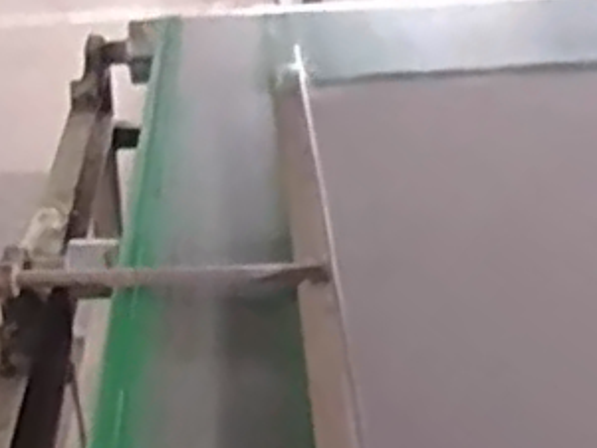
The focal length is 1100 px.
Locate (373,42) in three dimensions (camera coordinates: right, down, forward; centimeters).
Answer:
(12.0, -30.9, 200.1)

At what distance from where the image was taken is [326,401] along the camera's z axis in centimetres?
105.7

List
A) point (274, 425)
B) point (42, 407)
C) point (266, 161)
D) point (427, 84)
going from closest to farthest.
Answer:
point (274, 425) → point (42, 407) → point (266, 161) → point (427, 84)

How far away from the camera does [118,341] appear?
3.688ft

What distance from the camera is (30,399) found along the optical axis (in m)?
1.237

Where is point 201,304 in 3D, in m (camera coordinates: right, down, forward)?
(-0.104, 0.087, 1.201)

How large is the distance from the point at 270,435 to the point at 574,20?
4.222 feet

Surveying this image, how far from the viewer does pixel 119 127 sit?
206.4 centimetres

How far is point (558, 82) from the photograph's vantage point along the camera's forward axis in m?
1.831

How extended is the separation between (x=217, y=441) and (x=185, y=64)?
3.133ft

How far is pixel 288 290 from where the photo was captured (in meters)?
1.217

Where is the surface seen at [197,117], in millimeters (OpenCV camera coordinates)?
(-152, -159, 1676)

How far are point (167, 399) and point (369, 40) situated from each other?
1.093 m

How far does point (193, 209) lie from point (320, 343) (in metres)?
0.349

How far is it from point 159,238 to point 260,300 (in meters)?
0.184

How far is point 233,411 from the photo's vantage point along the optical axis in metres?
1.051

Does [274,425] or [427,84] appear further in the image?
[427,84]

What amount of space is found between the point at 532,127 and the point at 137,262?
78.8cm

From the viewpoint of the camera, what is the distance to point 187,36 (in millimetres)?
1928

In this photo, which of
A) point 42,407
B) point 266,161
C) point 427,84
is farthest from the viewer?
point 427,84

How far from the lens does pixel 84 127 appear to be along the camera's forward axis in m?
1.905

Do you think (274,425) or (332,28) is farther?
(332,28)
